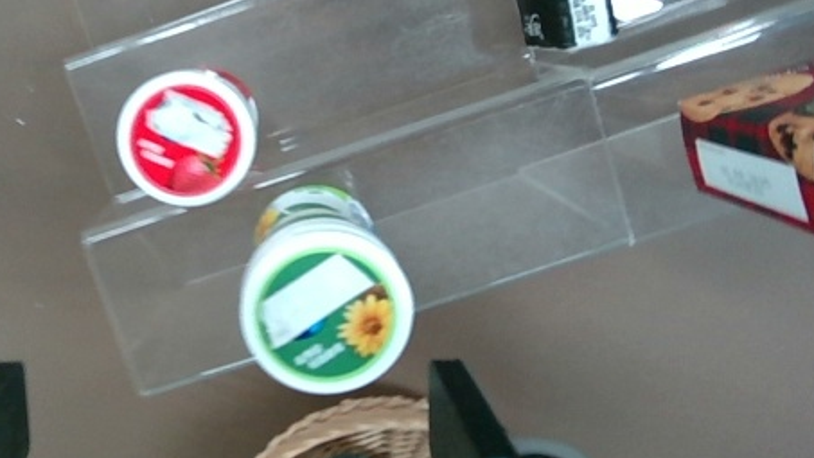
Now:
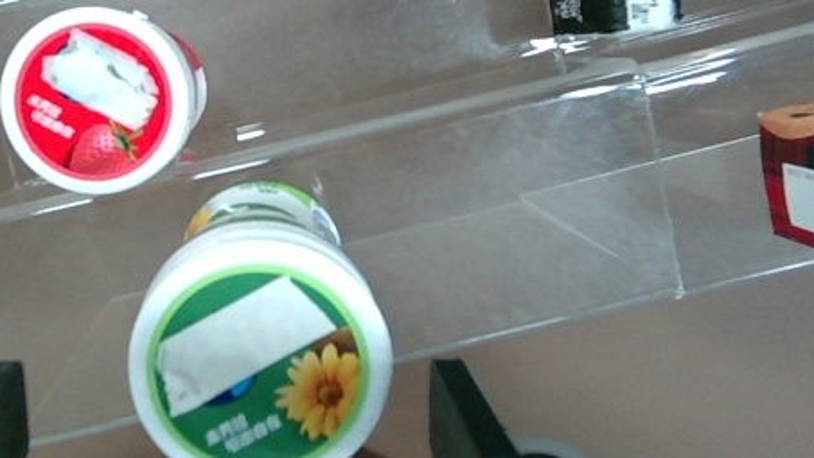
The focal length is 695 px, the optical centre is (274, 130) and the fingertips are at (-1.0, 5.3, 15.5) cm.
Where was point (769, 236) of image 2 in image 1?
[694, 191]
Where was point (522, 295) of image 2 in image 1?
[510, 252]
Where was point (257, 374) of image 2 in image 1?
[325, 318]
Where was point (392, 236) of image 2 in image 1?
[409, 213]
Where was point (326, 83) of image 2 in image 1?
[349, 99]
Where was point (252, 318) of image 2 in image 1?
[319, 282]
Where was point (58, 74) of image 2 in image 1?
[159, 123]
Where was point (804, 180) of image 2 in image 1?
[709, 151]
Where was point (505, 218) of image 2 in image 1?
[493, 195]
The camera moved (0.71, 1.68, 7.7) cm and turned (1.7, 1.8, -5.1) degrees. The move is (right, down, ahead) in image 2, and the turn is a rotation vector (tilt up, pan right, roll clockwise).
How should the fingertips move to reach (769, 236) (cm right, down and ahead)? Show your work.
In image 1: (694, 191)
Lens distortion: small
With the camera's turn undone = (694, 191) rotated by (-1.7, -1.8, 5.1) degrees = (658, 246)
Disparity in x = 658 - 769 = -111 px
Pixels from centre = 658 - 274 = 384 px
Depth = (focal length * move right - pixels from centre * move ahead) / disparity = (695 * 0.71 - 384 * 7.7) / (-111) = (493.45 - 2956.8) / (-111) = -2463.35 / (-111) = 22.2 cm
Right of the camera: about 16.0 cm
Down from the camera: about 3.4 cm
Offset = (right, down, depth) - fingertips = (16.0, 3.4, 22.2) - (-1.0, 5.3, 15.5) = (17.0, -1.9, 6.7) cm
If I closed now, would that point be between the fingertips? no
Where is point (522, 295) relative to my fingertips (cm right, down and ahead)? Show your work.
In image 1: (510, 252)
Lens distortion: small
With the camera's turn undone = (510, 252) rotated by (-1.7, -1.8, 5.1) degrees = (475, 292)
Disparity in x = 475 - 522 = -47 px
Pixels from centre = 475 - 274 = 201 px
Depth = (focal length * move right - pixels from centre * move ahead) / disparity = (695 * 0.71 - 201 * 7.7) / (-47) = (493.45 - 1547.7) / (-47) = -1054.25 / (-47) = 22.4 cm
Right of the camera = (x - centre x) * depth / focal length = (522 - 274) * 22.4 / 695 = 8.0 cm
Down from the camera = (y - centre y) * depth / focal length = (295 - 130) * 22.4 / 695 = 5.3 cm
Offset = (right, down, depth) - fingertips = (8.0, 5.3, 22.4) - (-1.0, 5.3, 15.5) = (9.0, 0.0, 6.9) cm
If I closed now, would that point be between the fingertips? no
